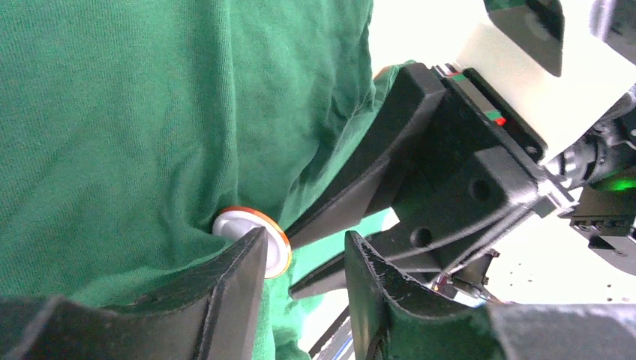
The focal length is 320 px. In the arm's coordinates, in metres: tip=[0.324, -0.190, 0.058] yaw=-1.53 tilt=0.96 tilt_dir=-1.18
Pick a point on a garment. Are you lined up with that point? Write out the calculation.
Garment: at (188, 106)
Where the gripper would land, going straight down: (243, 201)
Error right in the picture ≈ -0.020 m
Error up in the picture ≈ 0.057 m
Picture right, in the arm's axes = (cos(yaw), sin(yaw)) = (cos(-1.53), sin(-1.53)) = (0.041, -0.999)
Picture up, in the arm's axes = (-sin(yaw), cos(yaw)) = (0.999, 0.041)
Move = error right × picture right + error up × picture up = -0.020 × (0.041, -0.999) + 0.057 × (0.999, 0.041) = (0.056, 0.022) m
Goal = tip + move = (0.324, -0.190) + (0.056, 0.022) = (0.380, -0.168) m
Length of the move = √(0.056² + 0.022²) = 0.060 m
Lined up (within 0.02 m)? 0.060 ≥ 0.02, so no
